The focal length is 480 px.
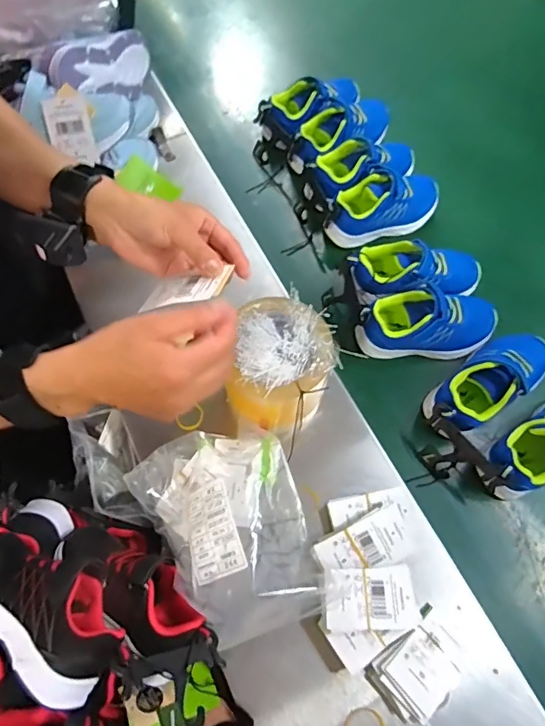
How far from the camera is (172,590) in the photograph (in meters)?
0.45

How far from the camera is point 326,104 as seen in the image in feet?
2.25

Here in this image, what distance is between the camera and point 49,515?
1.609 feet

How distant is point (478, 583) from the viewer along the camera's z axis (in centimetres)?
51.6

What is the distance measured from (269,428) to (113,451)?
0.19 meters

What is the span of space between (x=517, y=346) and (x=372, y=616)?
35.0cm

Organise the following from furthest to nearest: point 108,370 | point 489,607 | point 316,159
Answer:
point 316,159
point 489,607
point 108,370

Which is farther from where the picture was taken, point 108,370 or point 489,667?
point 489,667

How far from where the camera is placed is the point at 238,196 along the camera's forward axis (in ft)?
2.28

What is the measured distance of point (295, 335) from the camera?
1.398ft

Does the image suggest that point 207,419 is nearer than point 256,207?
Yes

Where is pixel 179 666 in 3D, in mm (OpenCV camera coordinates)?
(-76, 249, 391)

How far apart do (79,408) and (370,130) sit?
0.60 metres

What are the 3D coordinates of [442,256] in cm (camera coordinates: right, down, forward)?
(21.0, -13.2, 59.0)

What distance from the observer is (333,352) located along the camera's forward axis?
44.0 centimetres

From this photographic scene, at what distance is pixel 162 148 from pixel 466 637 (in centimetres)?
71.6

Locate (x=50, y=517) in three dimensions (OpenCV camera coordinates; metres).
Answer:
(-0.227, 0.158, 0.489)

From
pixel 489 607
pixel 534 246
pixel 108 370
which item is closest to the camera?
pixel 108 370

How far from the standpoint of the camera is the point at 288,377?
405mm

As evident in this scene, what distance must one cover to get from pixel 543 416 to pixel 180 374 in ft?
1.27

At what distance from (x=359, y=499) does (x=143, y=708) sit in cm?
26.7

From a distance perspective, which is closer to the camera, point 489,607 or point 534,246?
point 489,607

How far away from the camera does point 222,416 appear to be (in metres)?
0.54
